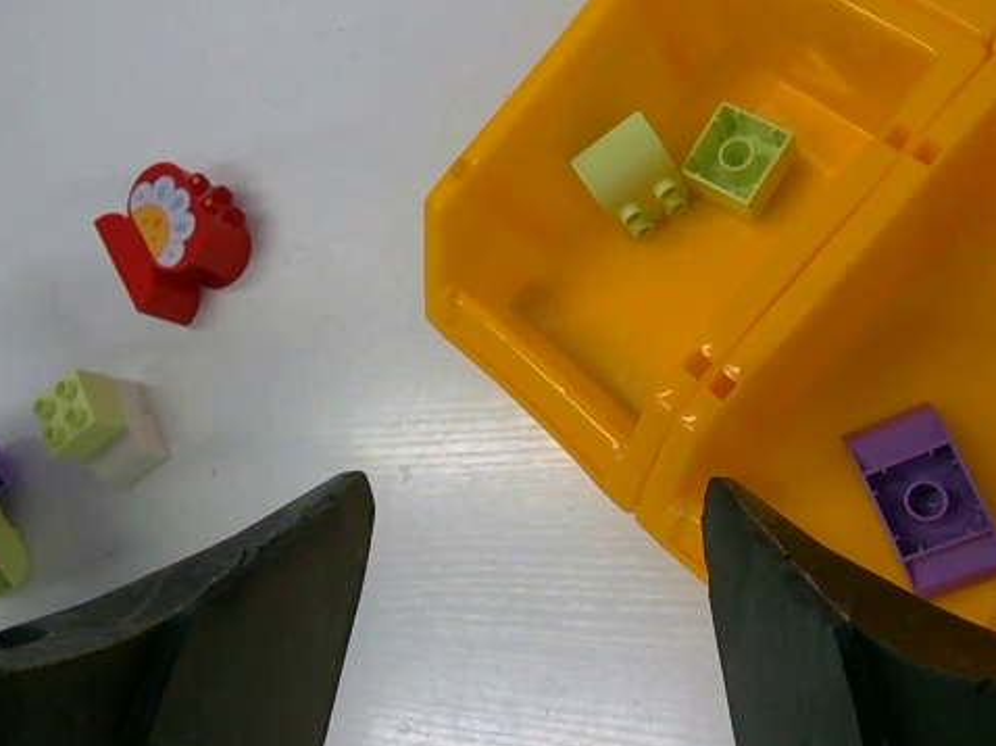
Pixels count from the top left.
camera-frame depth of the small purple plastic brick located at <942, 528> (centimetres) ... 26
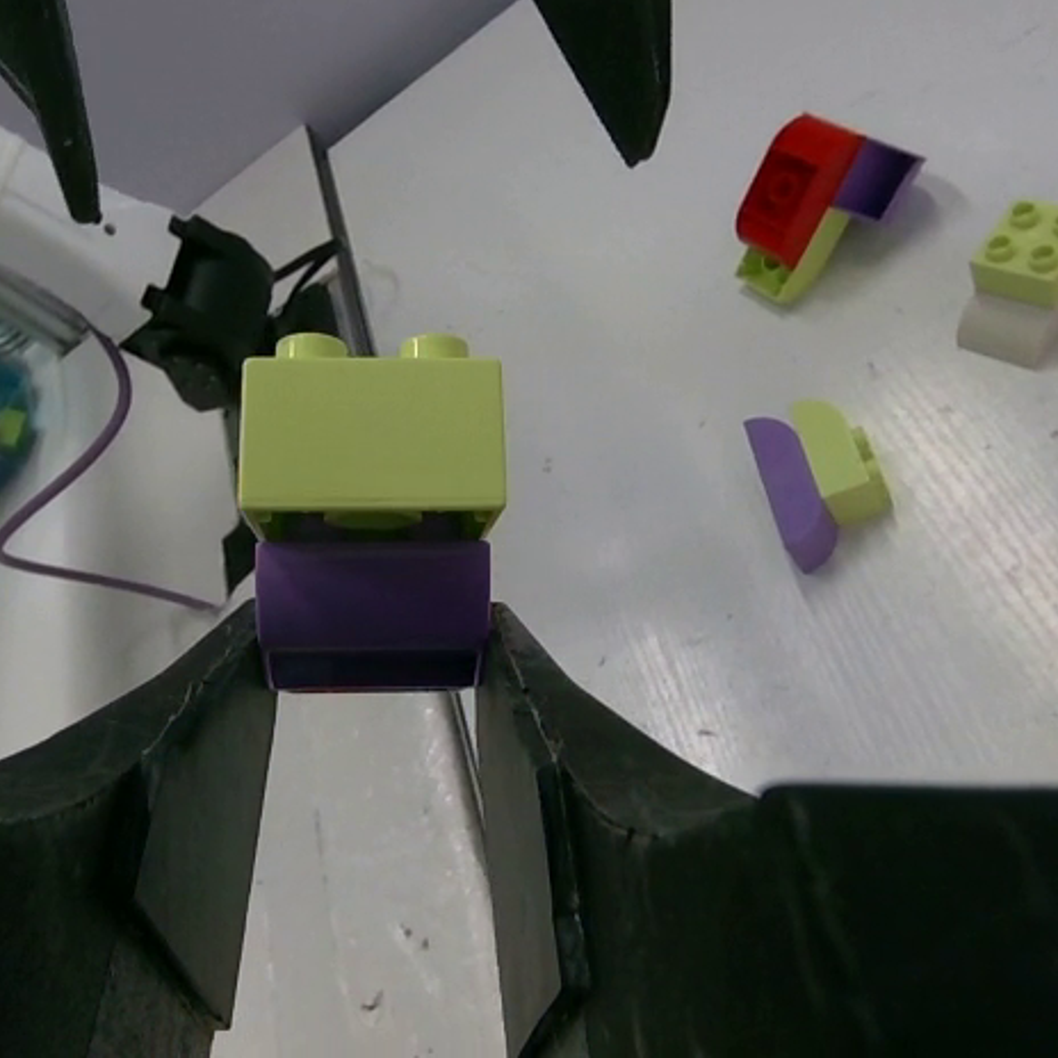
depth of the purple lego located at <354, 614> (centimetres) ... 12
